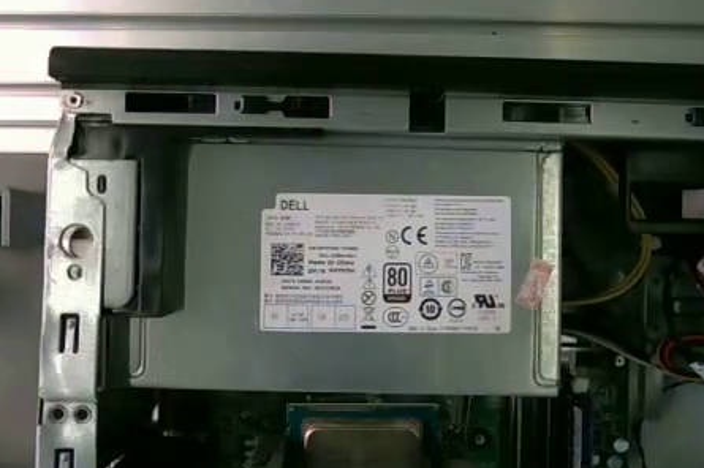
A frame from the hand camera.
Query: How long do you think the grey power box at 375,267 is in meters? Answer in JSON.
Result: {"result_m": 0.115}
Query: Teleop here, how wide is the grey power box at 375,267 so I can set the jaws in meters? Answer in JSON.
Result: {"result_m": 0.076}
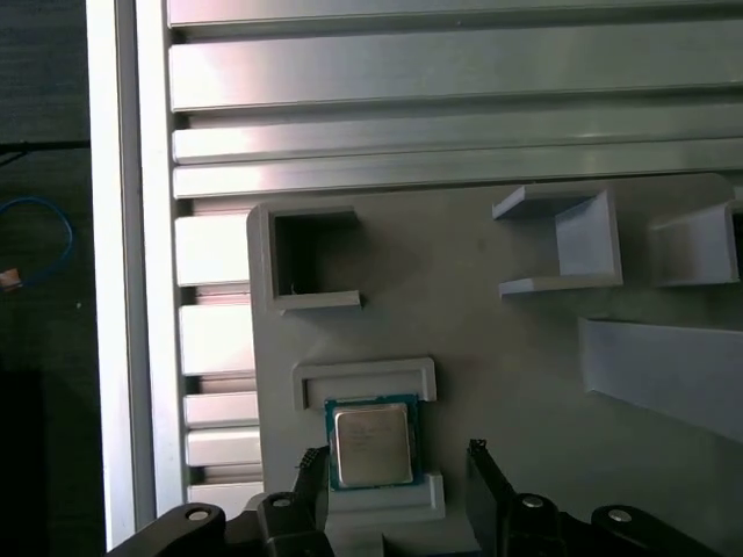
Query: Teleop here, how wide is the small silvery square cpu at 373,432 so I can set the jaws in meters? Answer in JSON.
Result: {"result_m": 0.034}
